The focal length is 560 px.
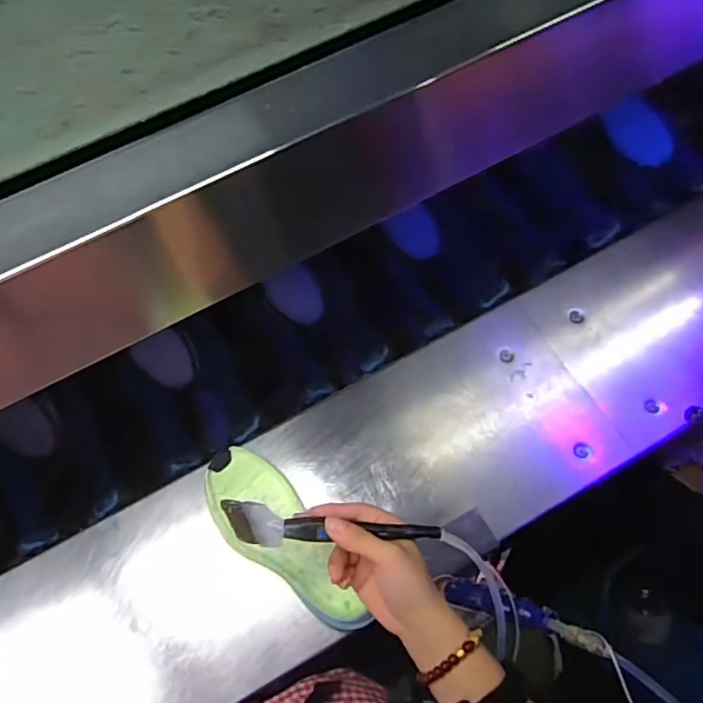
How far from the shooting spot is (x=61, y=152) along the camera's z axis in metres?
0.276

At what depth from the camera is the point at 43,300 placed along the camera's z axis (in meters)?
0.565

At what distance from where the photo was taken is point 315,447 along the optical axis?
2.126 ft

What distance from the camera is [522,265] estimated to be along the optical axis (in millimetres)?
825

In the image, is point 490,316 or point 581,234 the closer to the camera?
point 490,316

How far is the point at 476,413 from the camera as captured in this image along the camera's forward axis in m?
0.675

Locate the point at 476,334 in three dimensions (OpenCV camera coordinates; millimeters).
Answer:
(153, -18, 717)

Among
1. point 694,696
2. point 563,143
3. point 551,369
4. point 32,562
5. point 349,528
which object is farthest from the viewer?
point 694,696

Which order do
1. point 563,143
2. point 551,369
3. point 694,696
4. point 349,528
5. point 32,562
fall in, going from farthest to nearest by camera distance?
point 694,696 → point 563,143 → point 551,369 → point 32,562 → point 349,528

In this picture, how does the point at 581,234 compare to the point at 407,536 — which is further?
the point at 581,234

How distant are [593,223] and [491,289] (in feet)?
0.589

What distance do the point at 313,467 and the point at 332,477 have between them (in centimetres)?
2.5

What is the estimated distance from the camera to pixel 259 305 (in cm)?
76.4

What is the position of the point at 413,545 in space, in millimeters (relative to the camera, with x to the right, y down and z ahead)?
(47, 151, 425)

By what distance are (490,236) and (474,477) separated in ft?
1.149

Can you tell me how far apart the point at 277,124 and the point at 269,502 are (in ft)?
1.372

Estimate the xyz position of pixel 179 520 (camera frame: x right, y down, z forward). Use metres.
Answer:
(-0.194, 0.190, 0.600)

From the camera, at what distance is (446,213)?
817mm

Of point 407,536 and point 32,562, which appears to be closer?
point 407,536

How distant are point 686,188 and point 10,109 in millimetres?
918

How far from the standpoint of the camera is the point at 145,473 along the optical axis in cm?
67.3

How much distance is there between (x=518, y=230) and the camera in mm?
825

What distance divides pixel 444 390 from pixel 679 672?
79.4 cm
